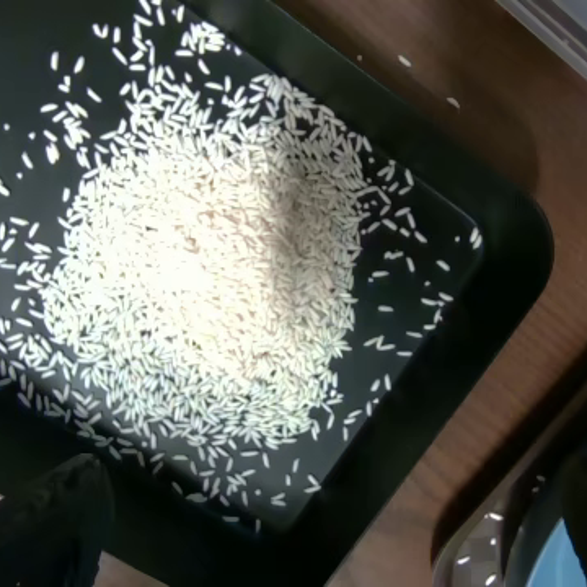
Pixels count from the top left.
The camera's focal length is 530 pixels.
What is the depth gap between the gripper fingertips and the rice at column 214, row 278, along the approach direction only?
=> 0.121 meters.
How much do the fingers need to go left or right to get in line with the rice at column 214, row 278?
=> Left by 0.046 meters.
